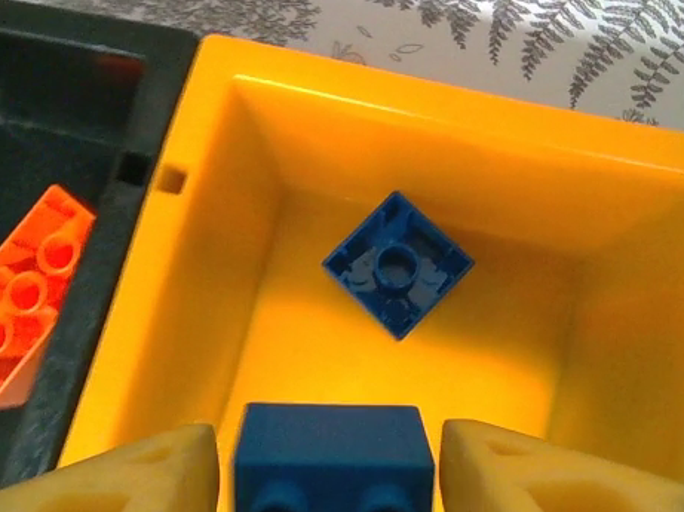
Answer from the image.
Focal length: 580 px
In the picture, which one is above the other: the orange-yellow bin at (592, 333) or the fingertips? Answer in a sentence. In the picture, the orange-yellow bin at (592, 333) is above the fingertips.
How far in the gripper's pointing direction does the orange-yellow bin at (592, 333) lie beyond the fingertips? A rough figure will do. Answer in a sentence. The gripper's remaining advance to be level with the orange-yellow bin at (592, 333) is 0.06 metres.
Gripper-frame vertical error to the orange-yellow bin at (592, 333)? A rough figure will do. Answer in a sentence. For the arm to point straight at the orange-yellow bin at (592, 333), its up/down shift in the gripper frame is 0.02 metres down.
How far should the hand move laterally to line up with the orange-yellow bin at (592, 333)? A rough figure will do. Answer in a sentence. In the left-right direction, the orange-yellow bin at (592, 333) is displaced from the claw by 0.07 metres to the right.
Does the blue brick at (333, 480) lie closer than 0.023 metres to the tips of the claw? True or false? True
